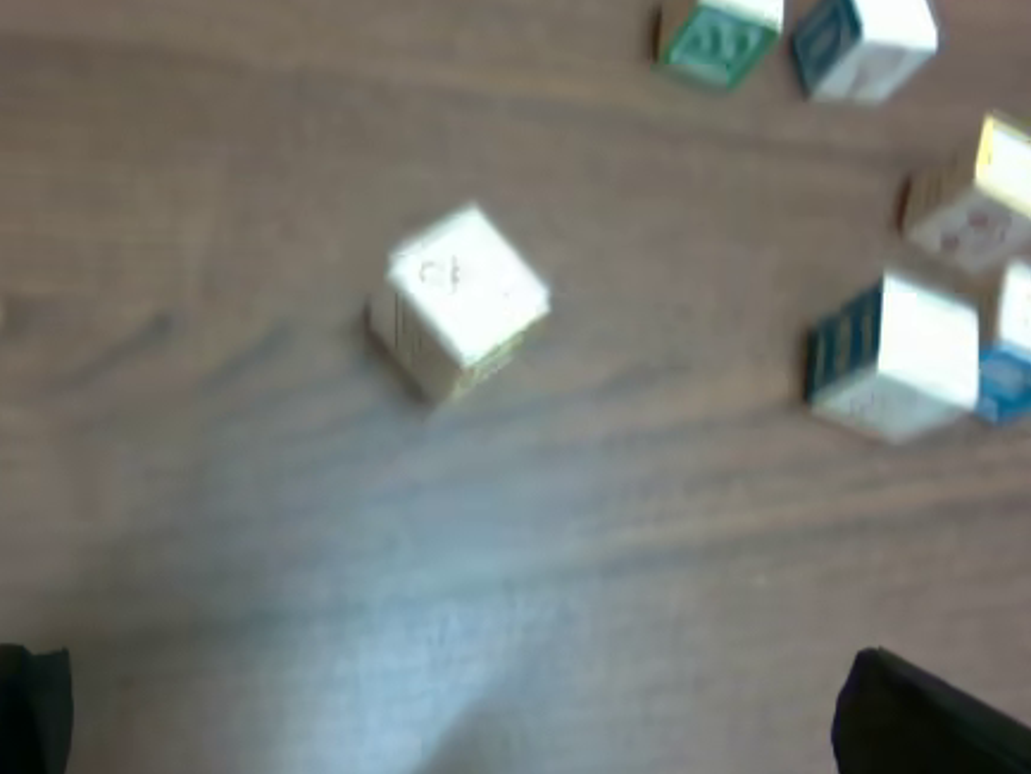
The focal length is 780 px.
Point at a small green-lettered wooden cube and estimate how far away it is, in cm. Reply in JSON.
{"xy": [720, 32], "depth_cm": 25.2}
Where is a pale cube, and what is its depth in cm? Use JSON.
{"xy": [984, 203], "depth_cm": 24.3}
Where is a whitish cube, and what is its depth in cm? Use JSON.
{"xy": [894, 346], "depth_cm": 20.9}
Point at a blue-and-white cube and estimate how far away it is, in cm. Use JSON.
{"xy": [867, 34], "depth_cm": 25.5}
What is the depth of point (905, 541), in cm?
22.2
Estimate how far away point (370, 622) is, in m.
0.184
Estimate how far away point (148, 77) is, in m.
0.227
